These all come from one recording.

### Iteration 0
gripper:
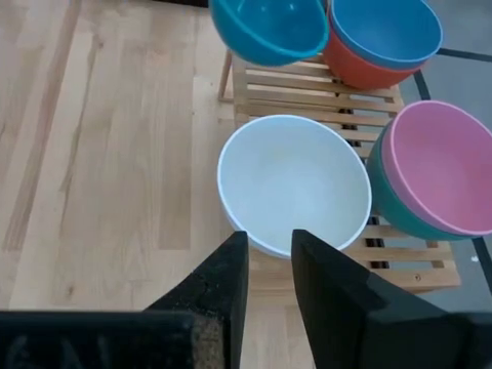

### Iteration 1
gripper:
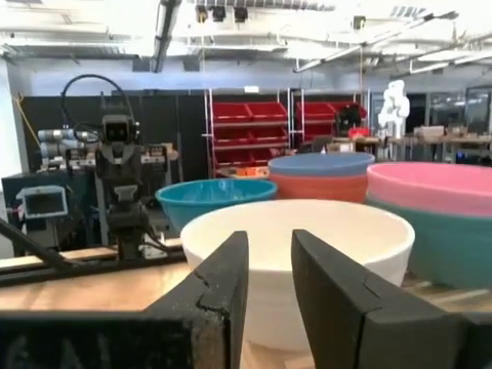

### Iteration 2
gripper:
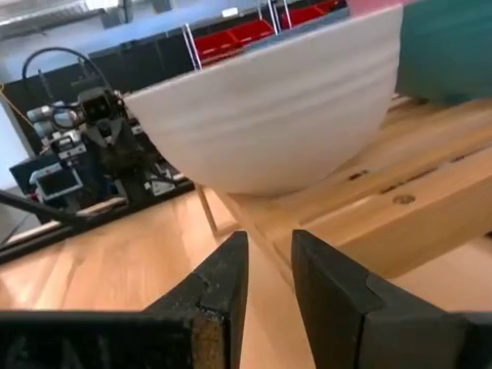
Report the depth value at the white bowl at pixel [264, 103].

approximately 0.123 m

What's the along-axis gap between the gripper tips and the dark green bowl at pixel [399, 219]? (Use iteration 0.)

approximately 0.207 m

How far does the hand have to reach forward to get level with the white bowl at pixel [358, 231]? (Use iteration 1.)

approximately 0.125 m

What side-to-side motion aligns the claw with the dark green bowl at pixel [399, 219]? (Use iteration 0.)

right by 0.152 m

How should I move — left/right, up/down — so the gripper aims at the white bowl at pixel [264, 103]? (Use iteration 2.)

left by 0.001 m and up by 0.041 m

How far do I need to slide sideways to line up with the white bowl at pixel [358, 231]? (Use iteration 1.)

right by 0.079 m

